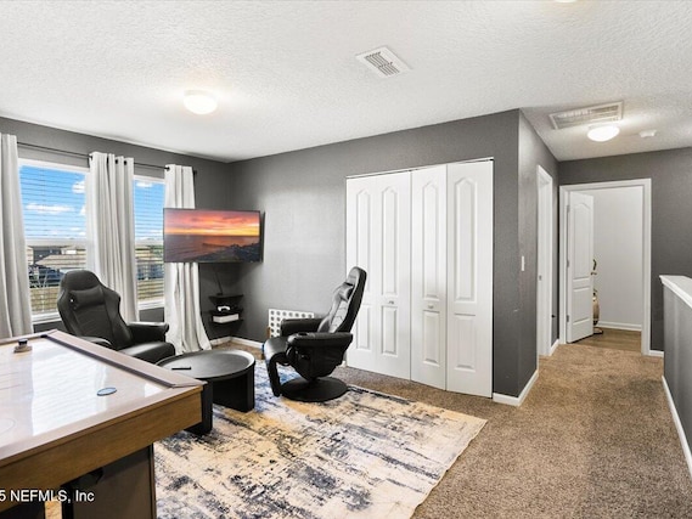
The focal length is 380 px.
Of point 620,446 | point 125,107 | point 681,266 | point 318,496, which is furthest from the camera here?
point 681,266

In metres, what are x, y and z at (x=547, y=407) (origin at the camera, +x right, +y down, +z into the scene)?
(1.68, 1.23, 3.17)

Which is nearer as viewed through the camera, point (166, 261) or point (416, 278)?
point (416, 278)

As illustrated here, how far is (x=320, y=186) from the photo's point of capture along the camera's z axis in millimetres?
4542

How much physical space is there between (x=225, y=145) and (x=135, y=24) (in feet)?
8.42

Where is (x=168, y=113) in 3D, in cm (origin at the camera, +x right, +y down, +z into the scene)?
(-157, -129, 341)

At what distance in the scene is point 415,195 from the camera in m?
3.75

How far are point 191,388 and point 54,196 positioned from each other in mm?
3463

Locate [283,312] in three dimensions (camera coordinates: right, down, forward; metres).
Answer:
(-0.79, 0.68, 4.90)

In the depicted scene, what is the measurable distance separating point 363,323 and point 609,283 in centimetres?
475

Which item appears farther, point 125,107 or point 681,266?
point 681,266

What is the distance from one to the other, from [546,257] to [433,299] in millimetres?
1896

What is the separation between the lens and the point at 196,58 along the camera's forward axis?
2.38 metres

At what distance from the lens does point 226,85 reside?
110 inches

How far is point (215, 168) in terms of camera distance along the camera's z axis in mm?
5386

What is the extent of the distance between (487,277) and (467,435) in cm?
133

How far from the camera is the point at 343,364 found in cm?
434

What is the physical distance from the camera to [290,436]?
2699 millimetres

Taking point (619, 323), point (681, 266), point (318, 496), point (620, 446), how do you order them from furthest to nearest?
1. point (619, 323)
2. point (681, 266)
3. point (620, 446)
4. point (318, 496)

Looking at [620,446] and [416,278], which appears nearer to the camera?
[620,446]

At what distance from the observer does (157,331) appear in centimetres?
370

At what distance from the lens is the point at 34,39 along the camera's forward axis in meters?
2.15

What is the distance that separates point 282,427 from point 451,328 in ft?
5.66
